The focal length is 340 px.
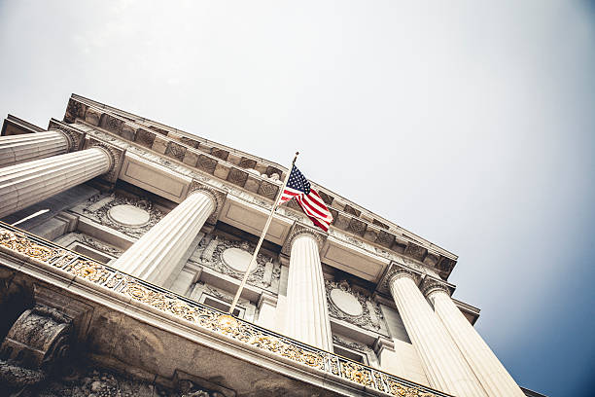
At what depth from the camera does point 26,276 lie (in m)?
6.48

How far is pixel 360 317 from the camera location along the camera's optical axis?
1580 centimetres

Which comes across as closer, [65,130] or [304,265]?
[304,265]

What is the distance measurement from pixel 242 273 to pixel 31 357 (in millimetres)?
9909

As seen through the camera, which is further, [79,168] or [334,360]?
[79,168]

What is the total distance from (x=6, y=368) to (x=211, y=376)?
11.1ft

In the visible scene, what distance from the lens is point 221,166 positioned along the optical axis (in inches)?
758

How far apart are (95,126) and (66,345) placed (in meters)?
15.8

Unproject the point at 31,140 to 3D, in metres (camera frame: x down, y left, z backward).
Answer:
(-2.42, 11.10, -14.01)

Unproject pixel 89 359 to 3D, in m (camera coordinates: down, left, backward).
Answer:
(3.20, 4.13, -6.68)

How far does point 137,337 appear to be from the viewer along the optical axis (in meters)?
6.67

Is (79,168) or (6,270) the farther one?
(79,168)

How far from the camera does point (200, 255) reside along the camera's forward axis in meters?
15.4

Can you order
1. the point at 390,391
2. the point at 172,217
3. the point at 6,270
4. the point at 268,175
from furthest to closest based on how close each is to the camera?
the point at 268,175, the point at 172,217, the point at 390,391, the point at 6,270

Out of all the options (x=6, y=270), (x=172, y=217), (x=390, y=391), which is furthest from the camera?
(x=172, y=217)

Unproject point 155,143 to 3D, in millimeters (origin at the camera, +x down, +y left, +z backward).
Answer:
(-3144, 8152, -19203)

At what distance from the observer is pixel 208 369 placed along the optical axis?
6793 millimetres

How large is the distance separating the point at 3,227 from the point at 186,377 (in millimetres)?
5372

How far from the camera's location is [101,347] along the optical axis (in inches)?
265

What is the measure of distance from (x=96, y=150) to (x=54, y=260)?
11359 millimetres

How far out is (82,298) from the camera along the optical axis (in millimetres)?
6523

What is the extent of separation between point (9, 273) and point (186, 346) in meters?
3.68

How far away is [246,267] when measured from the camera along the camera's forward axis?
15.9 m
